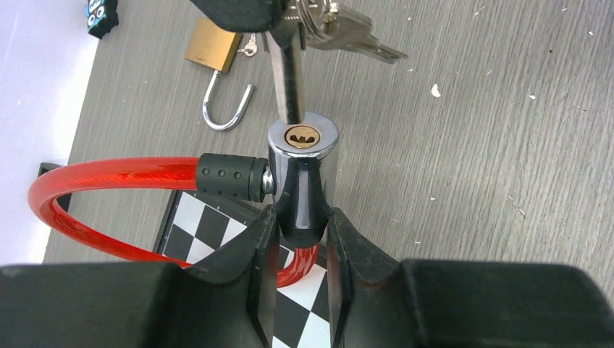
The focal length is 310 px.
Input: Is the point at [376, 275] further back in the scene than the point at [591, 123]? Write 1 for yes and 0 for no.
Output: 0
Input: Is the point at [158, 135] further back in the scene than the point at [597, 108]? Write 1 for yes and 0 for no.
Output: 1
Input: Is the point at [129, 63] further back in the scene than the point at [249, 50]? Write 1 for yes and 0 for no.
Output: 1
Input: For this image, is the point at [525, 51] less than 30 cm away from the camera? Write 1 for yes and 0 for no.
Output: 1
